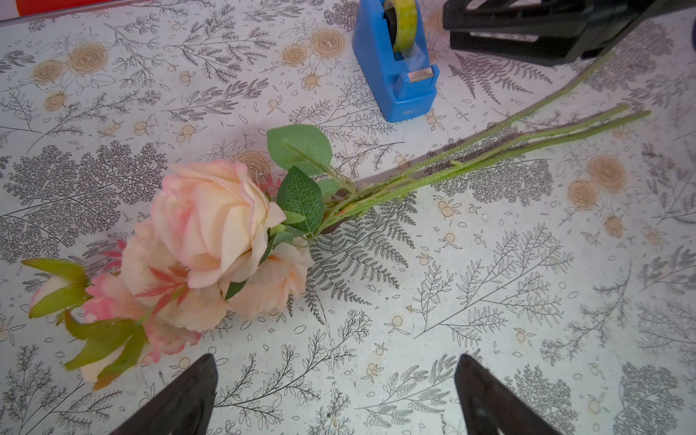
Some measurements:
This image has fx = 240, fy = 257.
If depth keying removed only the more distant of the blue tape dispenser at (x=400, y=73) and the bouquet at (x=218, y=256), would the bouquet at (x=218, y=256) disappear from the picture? No.
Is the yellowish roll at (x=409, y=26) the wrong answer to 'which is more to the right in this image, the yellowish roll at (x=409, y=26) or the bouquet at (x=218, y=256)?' No.
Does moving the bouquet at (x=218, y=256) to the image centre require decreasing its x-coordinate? No.
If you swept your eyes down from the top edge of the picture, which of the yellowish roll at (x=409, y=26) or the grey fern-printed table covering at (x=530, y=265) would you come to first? The yellowish roll.
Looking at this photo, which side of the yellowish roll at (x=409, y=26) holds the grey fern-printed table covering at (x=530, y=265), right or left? Right.
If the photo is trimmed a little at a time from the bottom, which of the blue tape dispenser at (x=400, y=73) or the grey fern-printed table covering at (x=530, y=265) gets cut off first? The grey fern-printed table covering.
